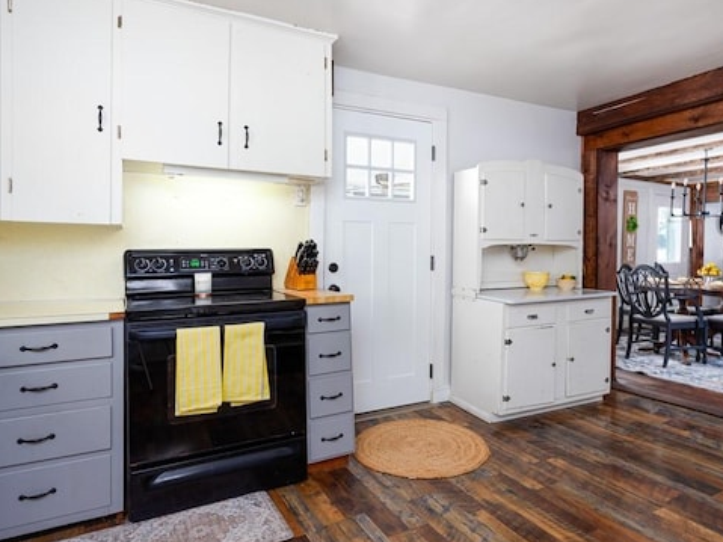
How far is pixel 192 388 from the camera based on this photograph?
2123mm

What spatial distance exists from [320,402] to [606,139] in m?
3.26

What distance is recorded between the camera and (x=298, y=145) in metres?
2.64

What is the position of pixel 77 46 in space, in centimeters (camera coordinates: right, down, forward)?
(-129, -102, 220)

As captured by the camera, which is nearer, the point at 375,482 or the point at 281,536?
the point at 281,536

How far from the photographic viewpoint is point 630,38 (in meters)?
2.64

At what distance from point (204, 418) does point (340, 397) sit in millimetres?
711

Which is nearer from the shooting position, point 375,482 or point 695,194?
point 375,482

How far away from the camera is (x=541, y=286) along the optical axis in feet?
11.8

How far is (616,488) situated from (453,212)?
2.09 meters

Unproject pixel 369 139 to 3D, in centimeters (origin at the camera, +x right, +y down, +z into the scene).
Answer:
(6, -92, 330)

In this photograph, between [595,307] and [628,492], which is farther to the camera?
[595,307]

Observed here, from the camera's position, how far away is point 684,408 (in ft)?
11.3

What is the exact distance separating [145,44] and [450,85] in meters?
2.12

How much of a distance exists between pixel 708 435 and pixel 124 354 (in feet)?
11.2

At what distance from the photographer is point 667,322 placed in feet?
15.6

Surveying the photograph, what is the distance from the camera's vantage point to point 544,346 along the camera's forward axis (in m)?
3.27

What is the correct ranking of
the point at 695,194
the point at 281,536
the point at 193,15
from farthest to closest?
the point at 695,194
the point at 193,15
the point at 281,536

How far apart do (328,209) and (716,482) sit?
264 cm

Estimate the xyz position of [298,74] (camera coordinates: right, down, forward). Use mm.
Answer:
(-348, -1091, 2631)

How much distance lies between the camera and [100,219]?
2276mm

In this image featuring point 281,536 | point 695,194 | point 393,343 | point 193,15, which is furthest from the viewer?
point 695,194

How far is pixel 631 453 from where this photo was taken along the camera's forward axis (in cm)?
269
